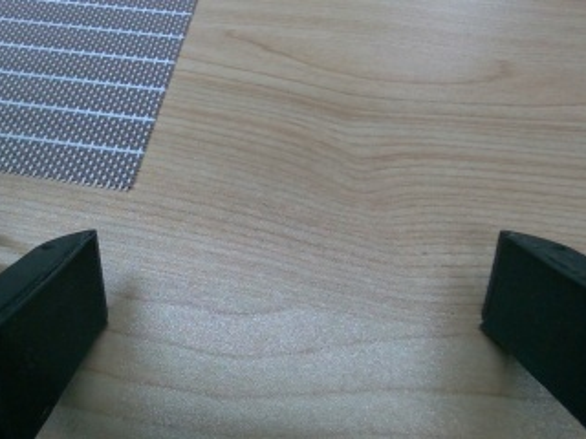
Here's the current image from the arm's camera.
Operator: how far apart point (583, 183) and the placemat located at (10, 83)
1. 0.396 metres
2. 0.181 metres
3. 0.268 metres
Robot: 2
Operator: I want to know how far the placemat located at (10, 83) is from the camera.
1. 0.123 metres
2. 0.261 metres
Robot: 1
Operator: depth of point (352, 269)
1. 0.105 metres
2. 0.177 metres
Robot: 1
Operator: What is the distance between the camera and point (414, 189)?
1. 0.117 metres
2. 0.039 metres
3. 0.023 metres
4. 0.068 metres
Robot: 1
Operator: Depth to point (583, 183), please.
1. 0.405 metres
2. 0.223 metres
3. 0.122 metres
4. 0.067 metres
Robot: 3
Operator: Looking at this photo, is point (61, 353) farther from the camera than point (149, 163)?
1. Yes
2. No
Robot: 2
